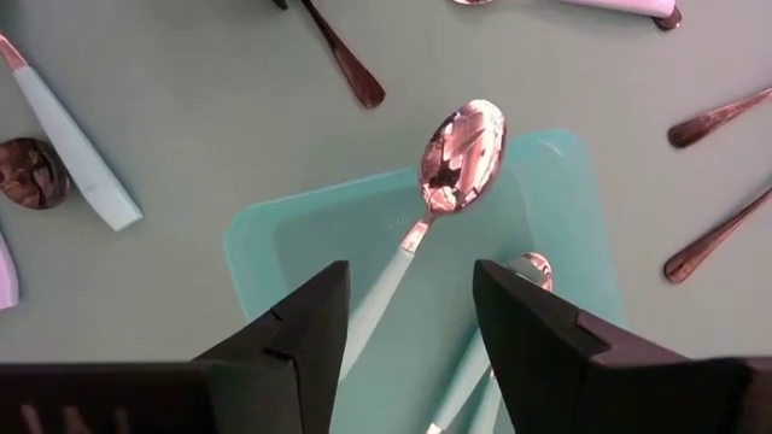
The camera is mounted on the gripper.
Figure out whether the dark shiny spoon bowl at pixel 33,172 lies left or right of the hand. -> left
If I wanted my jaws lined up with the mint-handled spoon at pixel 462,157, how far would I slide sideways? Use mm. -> right 26 mm
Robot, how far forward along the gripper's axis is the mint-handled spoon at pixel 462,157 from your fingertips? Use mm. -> around 89 mm
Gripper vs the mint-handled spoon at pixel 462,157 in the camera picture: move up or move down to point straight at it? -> up
